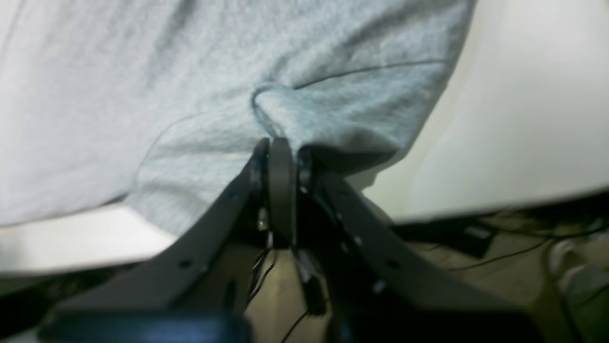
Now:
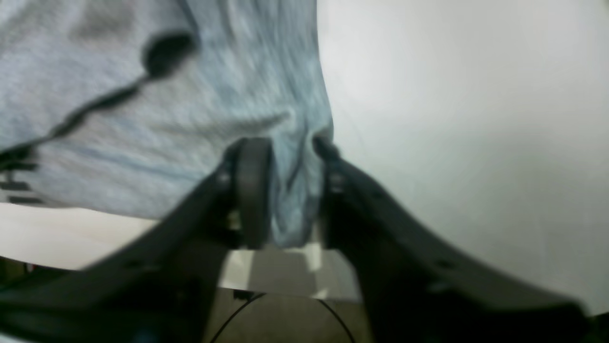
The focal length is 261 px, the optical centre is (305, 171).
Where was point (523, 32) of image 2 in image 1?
out of view
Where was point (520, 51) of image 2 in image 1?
out of view
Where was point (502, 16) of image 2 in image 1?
out of view
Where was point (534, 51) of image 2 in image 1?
out of view
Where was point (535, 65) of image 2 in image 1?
out of view
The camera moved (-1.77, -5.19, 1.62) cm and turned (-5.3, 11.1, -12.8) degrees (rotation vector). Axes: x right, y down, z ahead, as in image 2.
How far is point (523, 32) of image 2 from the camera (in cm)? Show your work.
Same point in image 1: out of view, so can't triangulate
Estimated depth ≈ 12.7 cm
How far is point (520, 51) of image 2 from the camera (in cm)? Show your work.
Same point in image 1: out of view, so can't triangulate
Estimated depth ≈ 12.9 cm
